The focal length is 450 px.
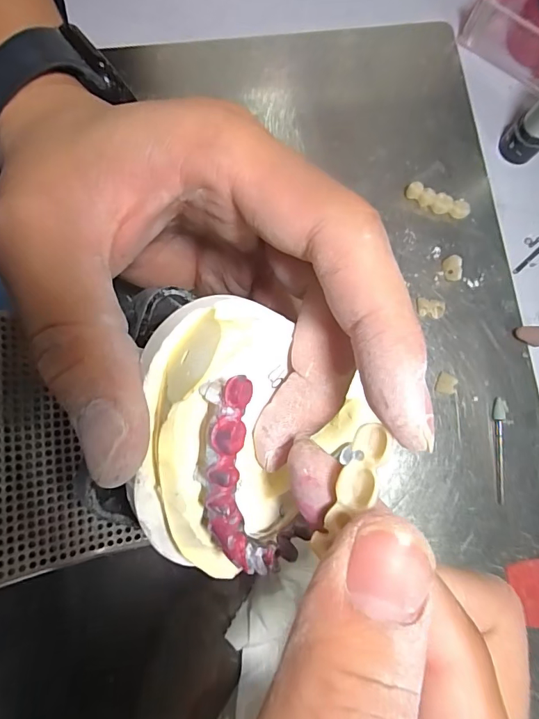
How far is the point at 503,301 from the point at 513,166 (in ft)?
0.247

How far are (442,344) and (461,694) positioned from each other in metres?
0.156

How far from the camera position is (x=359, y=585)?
0.270 ft

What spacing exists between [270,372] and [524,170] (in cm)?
20.4

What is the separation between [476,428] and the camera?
0.696 feet

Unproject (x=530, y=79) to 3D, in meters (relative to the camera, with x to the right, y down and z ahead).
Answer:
(0.144, -0.155, 0.240)

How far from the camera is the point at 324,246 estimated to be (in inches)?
3.69

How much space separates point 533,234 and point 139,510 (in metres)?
0.228

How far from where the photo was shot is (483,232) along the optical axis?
0.746 feet

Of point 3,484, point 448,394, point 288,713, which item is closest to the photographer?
point 288,713

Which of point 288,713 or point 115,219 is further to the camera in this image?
point 115,219

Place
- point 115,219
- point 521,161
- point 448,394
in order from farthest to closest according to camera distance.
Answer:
point 521,161
point 448,394
point 115,219

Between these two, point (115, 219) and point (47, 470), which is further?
point (47, 470)

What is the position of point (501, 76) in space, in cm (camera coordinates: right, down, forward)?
(12.7, -15.6, 23.9)

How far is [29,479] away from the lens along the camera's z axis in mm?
170

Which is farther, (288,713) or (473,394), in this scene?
(473,394)

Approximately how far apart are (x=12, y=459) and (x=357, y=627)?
14.1 centimetres

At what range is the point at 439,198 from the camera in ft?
0.723

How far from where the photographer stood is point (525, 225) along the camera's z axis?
0.749ft

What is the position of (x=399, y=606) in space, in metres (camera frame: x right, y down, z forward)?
(0.022, 0.042, 0.081)

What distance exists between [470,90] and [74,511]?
0.283 m

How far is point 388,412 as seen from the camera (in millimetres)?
88

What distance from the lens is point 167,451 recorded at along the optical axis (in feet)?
0.328
